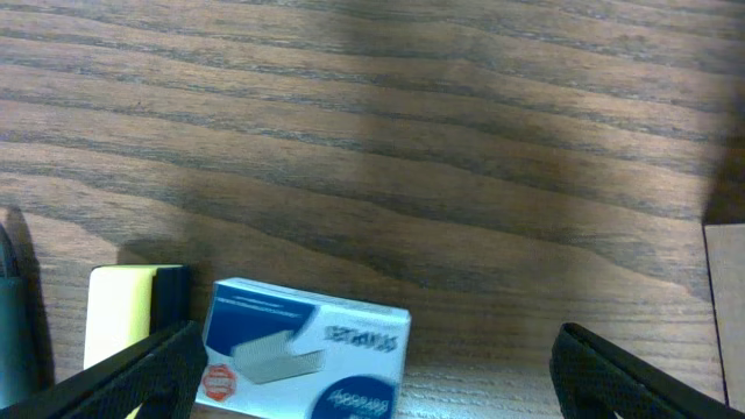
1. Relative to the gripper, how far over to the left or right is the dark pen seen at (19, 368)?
left 94 mm
